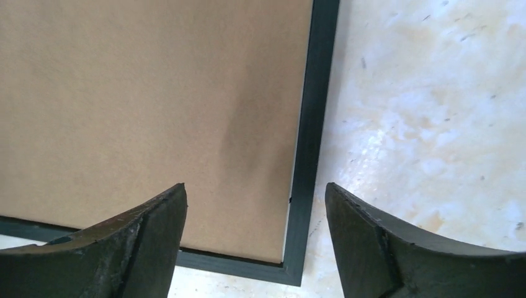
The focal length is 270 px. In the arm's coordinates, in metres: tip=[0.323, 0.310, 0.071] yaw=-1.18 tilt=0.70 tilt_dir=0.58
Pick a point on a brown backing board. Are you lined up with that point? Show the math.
Brown backing board: pixel (150, 86)
Going straight down, the gripper lands at: (267, 166)
Offset right in the picture ≈ -0.089 m
Offset up in the picture ≈ 0.057 m
Picture right, in the arm's axes = (cos(yaw), sin(yaw)) = (cos(-1.18), sin(-1.18)) = (0.381, -0.925)
Picture up, in the arm's axes = (-sin(yaw), cos(yaw)) = (0.925, 0.381)
Move = offset right × picture right + offset up × picture up = -0.089 × (0.381, -0.925) + 0.057 × (0.925, 0.381) = (0.019, 0.104) m
Goal = tip + move = (0.323, 0.310) + (0.019, 0.104) = (0.342, 0.414) m
Length of the move = √(0.019² + 0.104²) = 0.106 m
Lined up (within 0.02 m)? 0.106 ≥ 0.02, so no
